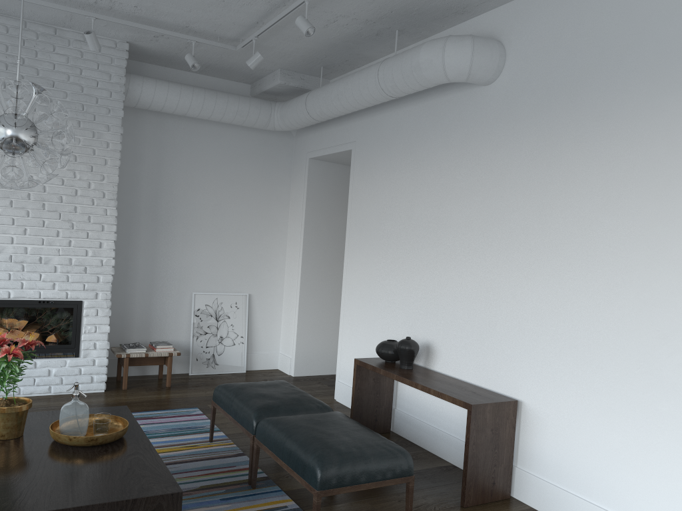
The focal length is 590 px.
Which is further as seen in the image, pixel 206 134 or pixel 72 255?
pixel 206 134

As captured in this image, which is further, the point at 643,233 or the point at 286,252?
the point at 286,252

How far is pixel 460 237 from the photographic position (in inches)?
169

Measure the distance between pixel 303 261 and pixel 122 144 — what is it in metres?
2.23

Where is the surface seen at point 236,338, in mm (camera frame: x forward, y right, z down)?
(6591, -1171, 925)

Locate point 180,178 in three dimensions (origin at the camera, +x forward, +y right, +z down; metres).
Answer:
(6.27, -1.71, -0.82)

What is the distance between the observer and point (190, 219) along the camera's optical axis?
6340mm

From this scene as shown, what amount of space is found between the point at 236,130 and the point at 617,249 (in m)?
4.48

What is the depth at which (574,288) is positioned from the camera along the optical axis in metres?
3.41

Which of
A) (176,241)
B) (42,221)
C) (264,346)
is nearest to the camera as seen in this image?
(42,221)

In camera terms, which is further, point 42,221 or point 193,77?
point 193,77

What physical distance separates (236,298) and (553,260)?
3.95m

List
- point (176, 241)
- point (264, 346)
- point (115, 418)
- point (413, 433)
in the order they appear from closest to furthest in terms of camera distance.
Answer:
point (115, 418)
point (413, 433)
point (176, 241)
point (264, 346)

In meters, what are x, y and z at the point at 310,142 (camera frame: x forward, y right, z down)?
(6.52, -0.33, -1.25)

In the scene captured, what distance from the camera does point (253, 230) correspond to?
670 centimetres

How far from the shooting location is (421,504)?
3.52 meters

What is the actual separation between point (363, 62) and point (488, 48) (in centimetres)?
179

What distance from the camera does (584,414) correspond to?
3.31 metres

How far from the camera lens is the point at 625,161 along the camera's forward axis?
3.17 m

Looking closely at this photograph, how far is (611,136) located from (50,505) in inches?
128

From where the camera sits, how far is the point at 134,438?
3.13 meters

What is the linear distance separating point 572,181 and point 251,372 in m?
4.33

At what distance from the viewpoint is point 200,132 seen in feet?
20.8
